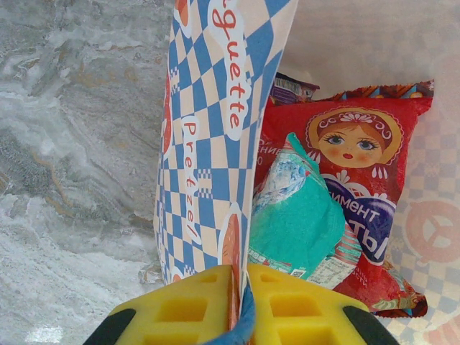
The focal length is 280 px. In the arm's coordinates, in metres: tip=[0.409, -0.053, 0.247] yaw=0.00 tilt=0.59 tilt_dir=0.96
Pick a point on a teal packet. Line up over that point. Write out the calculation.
Teal packet: pixel (302, 237)
Where the gripper would land: (211, 255)
Error right in the picture ≈ 0.069 m
Error up in the picture ≈ -0.003 m
Picture right, in the arm's axes = (cos(yaw), sin(yaw)) = (cos(0.00), sin(0.00)) = (1.000, 0.000)
Picture up, in the arm's axes = (-sin(yaw), cos(yaw)) = (0.000, 1.000)
Move = error right × picture right + error up × picture up = 0.069 × (1.000, 0.000) + (-0.003) × (0.000, 1.000) = (0.069, -0.003) m
Target = tip + move = (0.409, -0.053) + (0.069, -0.003) = (0.478, -0.056) m
Length of the move = √(0.069² + (-0.003)²) = 0.069 m
Already lined up (within 0.02 m)? 0.069 ≥ 0.02, so no
